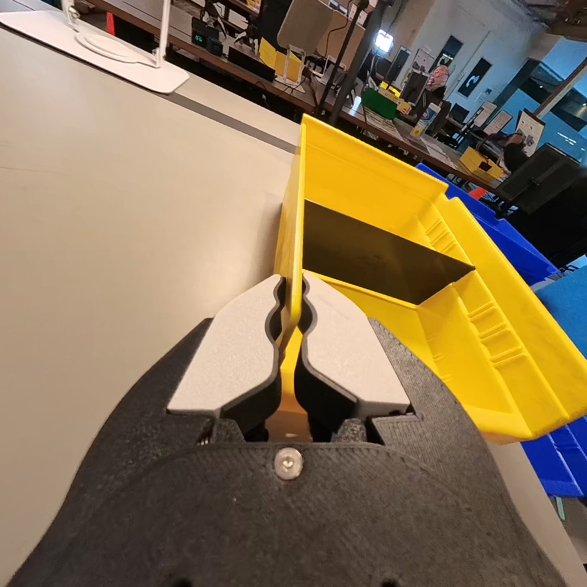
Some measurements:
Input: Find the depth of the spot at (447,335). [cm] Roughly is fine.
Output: approx. 25 centimetres
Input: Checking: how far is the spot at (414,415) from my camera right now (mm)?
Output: approx. 63 millimetres
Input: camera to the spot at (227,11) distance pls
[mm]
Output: approx. 4080 millimetres
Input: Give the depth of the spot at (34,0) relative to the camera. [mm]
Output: approx. 428 millimetres
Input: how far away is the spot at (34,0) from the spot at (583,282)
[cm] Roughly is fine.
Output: approx. 114 centimetres
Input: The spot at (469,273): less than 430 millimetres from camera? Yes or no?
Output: yes
